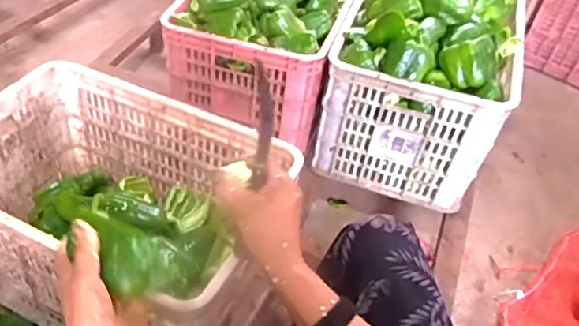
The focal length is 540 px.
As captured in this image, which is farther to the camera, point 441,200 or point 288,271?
point 441,200

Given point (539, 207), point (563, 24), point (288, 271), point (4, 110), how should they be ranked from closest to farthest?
1. point (288, 271)
2. point (4, 110)
3. point (539, 207)
4. point (563, 24)

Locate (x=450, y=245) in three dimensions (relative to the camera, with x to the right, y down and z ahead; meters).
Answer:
(0.310, 0.164, 1.097)

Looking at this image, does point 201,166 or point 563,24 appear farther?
point 563,24

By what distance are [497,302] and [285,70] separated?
626 mm

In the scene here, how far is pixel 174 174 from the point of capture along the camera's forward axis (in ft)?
3.270

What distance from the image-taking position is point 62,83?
96.7 centimetres

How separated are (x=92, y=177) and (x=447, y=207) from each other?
0.714m

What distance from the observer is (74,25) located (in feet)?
5.851

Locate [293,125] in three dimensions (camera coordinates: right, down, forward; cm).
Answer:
(0.2, -7.5, 115.0)

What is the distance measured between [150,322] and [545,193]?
0.991m

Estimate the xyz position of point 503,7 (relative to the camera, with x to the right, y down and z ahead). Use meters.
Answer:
(0.401, -0.292, 1.114)

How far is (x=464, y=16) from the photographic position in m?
1.039

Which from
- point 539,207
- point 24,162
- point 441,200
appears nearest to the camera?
point 24,162

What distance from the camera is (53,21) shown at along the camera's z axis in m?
1.795

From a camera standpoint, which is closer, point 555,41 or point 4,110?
point 4,110

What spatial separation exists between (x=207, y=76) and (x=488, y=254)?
0.706m

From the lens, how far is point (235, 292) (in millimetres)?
739

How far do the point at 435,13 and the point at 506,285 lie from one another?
1.842 ft

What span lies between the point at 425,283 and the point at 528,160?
0.898 metres

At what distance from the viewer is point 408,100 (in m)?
1.031

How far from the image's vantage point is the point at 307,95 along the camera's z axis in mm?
1107

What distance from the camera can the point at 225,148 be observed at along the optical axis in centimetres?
90.6
